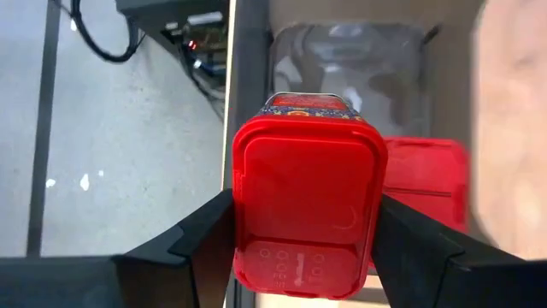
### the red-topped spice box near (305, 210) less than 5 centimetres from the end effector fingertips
Yes.

